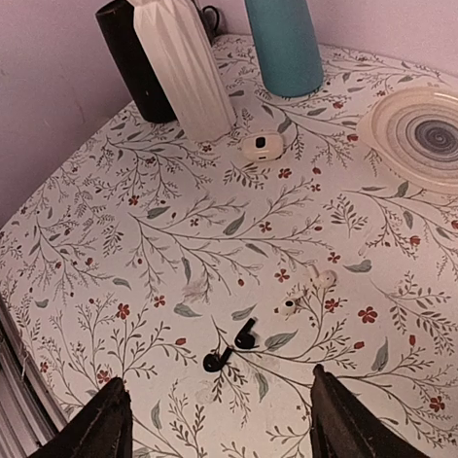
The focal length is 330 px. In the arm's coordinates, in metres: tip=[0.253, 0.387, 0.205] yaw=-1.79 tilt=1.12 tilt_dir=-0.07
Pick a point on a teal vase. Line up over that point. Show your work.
Teal vase: pixel (280, 20)
Spot straight below the gripper: (291, 419)
Offset right in the image ≈ 0.075 m, after correcting for the viewing angle (in raw pixels, the point is left of the landing spot)
Offset up in the image ≈ 0.420 m
Image right, in the arm's axes = (cos(yaw), sin(yaw)) = (cos(-1.79), sin(-1.79)) = (-0.217, -0.976)
Image up, in the arm's axes = (-sin(yaw), cos(yaw)) = (0.976, -0.217)
Move = offset right · image right + offset up · image up = 0.075 · (-0.217, -0.976) + 0.420 · (0.976, -0.217) = (0.394, -0.164) m
New position = tip + move = (0.253, 0.387) + (0.394, -0.164) = (0.647, 0.223) m
Length of the move = √(0.394² + (-0.164)²) = 0.427 m
Lined up before the move (within 0.02 m)? 0.427 ≥ 0.02, so no
